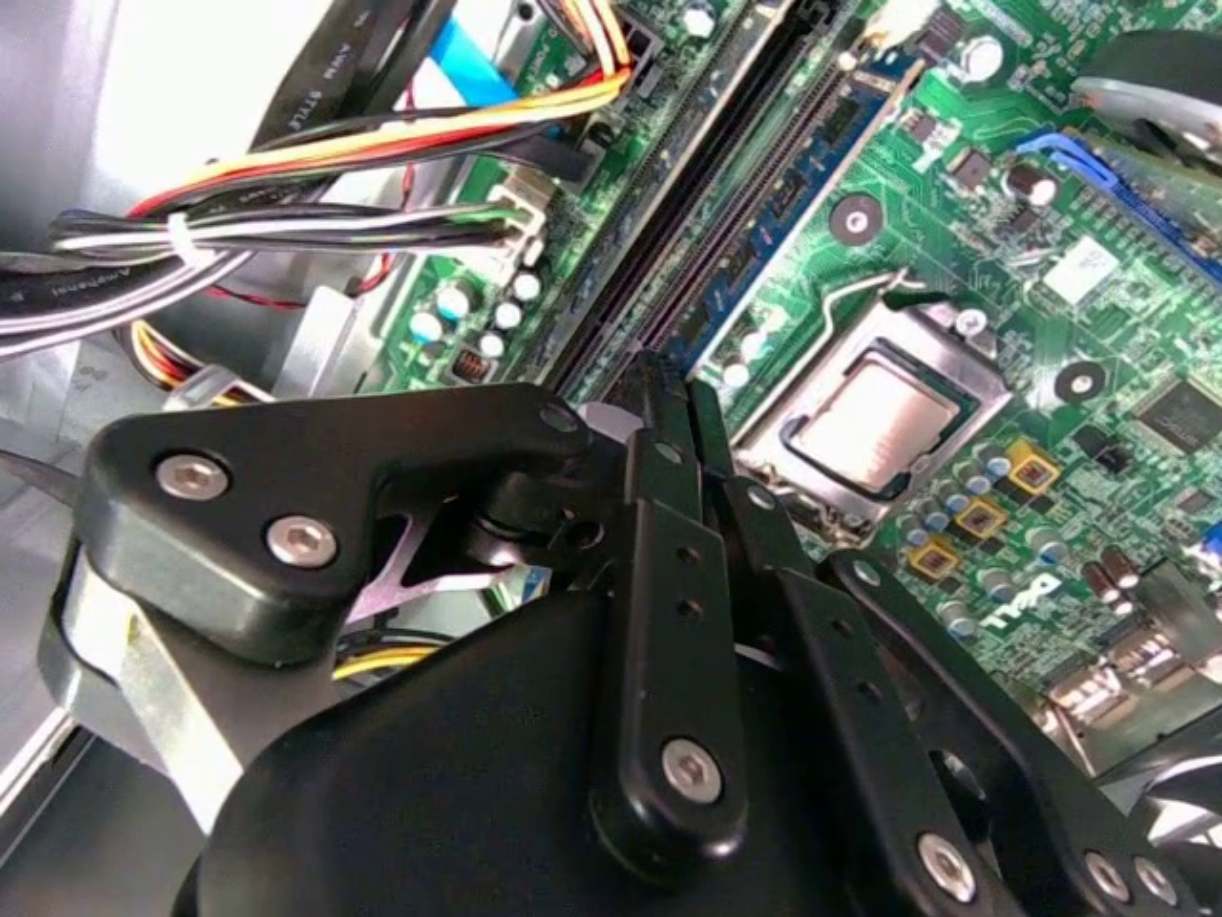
Looking at the frame, which way is the processor socket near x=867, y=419 from the green motherboard near x=881, y=195, up or down? Answer: down
Toward which side of the image, left or right, must the processor socket move to be horizontally centred? Answer: left
Looking at the gripper camera image, is the processor socket narrower than 4 inches? Answer: yes
